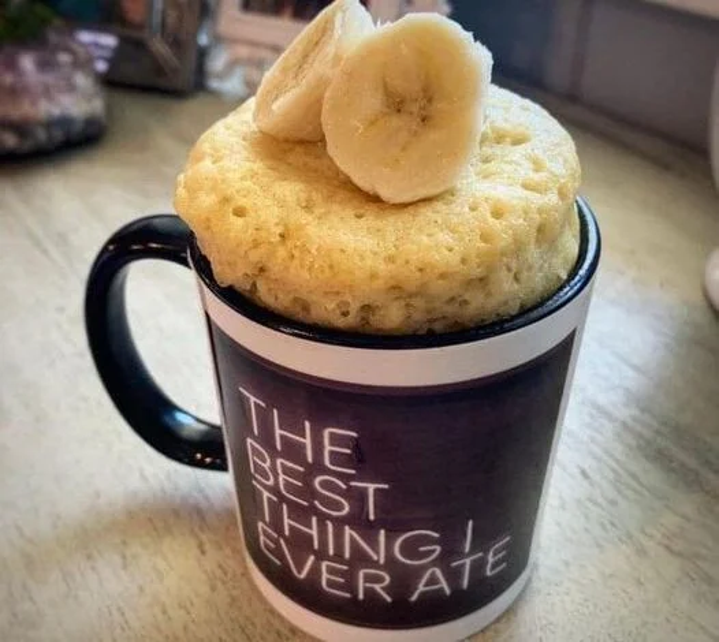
<question>Across, is the banana slice at column 408, row 108 bigger than 2 cm? Answer in JSON.</question>
<answer>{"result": true}</answer>
<question>Width across the mug handle, please. I need it in cm. Answer in JSON.</question>
<answer>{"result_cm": 3.2}</answer>
<question>Compute the depth of the golden brown muffin crust in camera coordinates. I need it in cm. Answer in JSON.</question>
<answer>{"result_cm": 29.4}</answer>
<question>how long is the golden brown muffin crust
I need it in cm. Answer in JSON.</question>
<answer>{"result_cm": 7.6}</answer>
<question>What's the depth of the mug rim in this frame, in cm? Answer in JSON.</question>
<answer>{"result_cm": 29.7}</answer>
